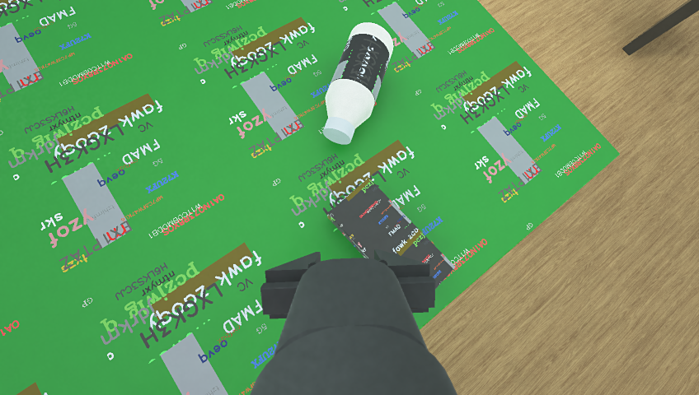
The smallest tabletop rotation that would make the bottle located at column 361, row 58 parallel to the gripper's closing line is 70 deg.
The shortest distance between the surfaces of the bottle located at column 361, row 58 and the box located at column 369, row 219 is 1.7 inches.
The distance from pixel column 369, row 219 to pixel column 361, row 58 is 6.2 inches.
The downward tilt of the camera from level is 77 deg.
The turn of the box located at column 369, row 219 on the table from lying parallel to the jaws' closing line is 49 deg.
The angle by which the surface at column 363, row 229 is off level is 0 deg.
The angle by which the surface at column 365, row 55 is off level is 4 deg.
